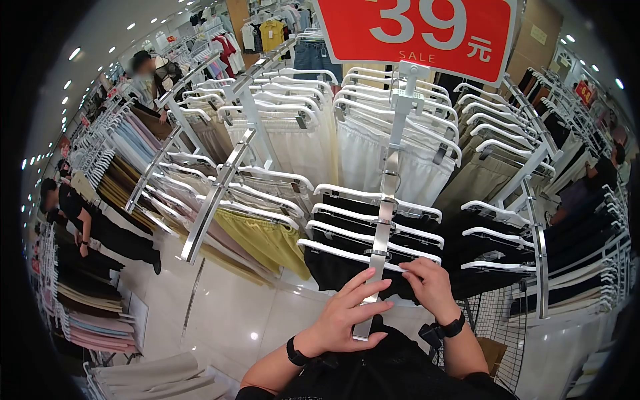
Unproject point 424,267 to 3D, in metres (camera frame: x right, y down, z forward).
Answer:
(0.186, 0.128, 0.376)

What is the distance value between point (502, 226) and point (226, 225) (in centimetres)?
102.5

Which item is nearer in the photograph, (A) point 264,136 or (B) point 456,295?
(A) point 264,136

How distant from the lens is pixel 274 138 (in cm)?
60.8

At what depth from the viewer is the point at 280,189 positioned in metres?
0.638

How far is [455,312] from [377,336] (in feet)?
0.612

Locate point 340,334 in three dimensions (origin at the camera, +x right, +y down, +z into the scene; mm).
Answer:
(11, 205, 276)

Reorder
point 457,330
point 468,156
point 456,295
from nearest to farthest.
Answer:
1. point 457,330
2. point 468,156
3. point 456,295

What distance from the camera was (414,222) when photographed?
22.06 inches

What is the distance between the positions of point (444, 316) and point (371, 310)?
7.21 inches

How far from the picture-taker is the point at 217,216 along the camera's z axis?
0.622 metres

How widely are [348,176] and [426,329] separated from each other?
1.778ft

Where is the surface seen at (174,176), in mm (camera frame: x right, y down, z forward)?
(-712, -130, 710)

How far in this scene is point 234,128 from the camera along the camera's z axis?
604 mm

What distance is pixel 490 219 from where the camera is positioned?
1.822 feet

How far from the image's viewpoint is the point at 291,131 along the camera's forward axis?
1.858ft

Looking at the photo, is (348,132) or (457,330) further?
(348,132)

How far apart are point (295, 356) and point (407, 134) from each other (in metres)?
0.586

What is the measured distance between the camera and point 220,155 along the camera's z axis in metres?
0.740

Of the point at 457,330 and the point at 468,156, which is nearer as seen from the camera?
the point at 457,330

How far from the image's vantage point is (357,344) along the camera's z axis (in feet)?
0.887

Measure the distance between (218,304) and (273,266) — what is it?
644 millimetres

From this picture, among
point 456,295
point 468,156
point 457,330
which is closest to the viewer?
point 457,330
